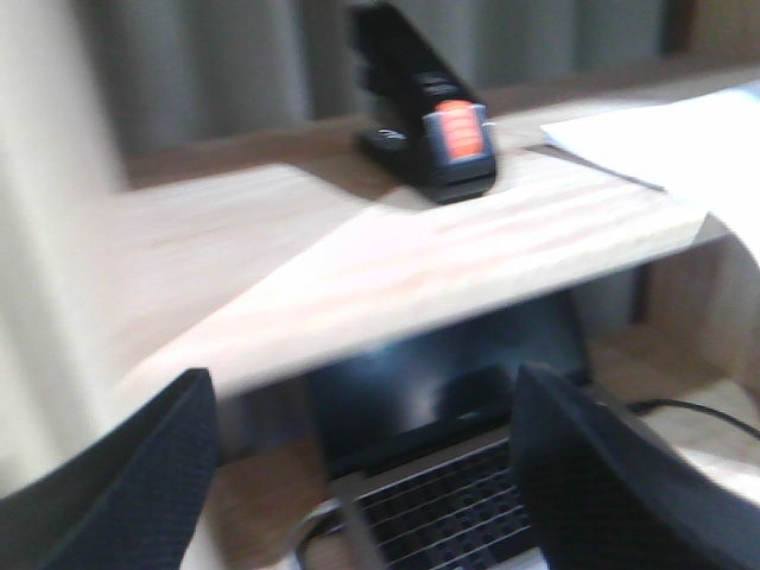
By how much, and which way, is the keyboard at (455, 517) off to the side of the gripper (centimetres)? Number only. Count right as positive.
+8.2
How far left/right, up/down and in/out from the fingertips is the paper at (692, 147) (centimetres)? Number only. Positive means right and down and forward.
(+19.5, -0.7, +24.1)
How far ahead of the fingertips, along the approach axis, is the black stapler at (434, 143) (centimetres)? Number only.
19.9
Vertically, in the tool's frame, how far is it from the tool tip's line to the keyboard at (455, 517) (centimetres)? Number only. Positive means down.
+32.1
